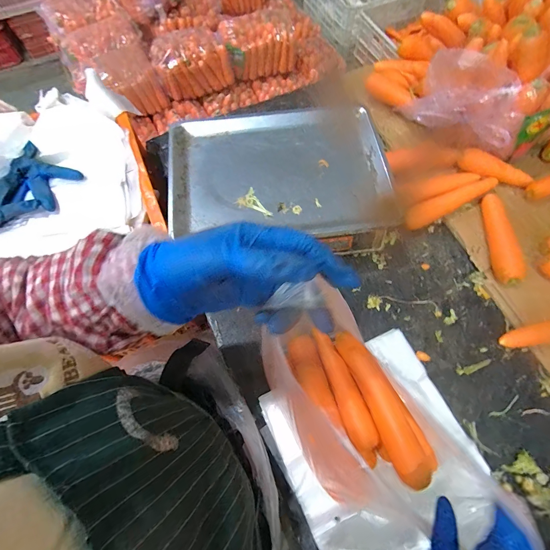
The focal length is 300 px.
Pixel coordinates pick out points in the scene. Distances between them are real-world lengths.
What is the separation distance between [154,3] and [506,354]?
166.0 cm

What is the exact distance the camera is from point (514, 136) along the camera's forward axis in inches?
18.35

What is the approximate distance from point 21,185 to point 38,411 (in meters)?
0.457

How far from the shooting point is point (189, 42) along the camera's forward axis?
1.204 metres

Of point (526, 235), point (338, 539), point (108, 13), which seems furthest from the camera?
point (108, 13)

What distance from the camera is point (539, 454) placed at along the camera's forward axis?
394 millimetres

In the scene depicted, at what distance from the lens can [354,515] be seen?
14.20 inches

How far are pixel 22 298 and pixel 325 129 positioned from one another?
0.465m

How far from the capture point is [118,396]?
0.698 feet

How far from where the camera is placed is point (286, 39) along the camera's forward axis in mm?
1210

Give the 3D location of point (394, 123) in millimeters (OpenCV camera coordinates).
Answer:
(236, -299, 587)

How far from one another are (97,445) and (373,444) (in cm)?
29.4

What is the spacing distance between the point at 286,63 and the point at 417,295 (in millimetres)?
1290

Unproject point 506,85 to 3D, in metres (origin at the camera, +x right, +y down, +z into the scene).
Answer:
(0.330, -0.270, 0.425)

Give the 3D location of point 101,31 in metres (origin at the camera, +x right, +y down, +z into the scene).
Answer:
(-0.749, -1.051, 1.283)

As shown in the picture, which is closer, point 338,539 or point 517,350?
point 338,539

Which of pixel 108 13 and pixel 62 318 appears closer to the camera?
pixel 62 318

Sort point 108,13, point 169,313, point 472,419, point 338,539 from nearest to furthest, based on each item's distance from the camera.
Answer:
point 169,313, point 338,539, point 472,419, point 108,13

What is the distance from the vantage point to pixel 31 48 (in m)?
1.725

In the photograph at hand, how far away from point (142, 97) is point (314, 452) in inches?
58.06

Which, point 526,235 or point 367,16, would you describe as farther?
point 367,16

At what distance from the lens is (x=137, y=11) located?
4.060 ft

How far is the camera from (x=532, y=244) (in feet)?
1.569
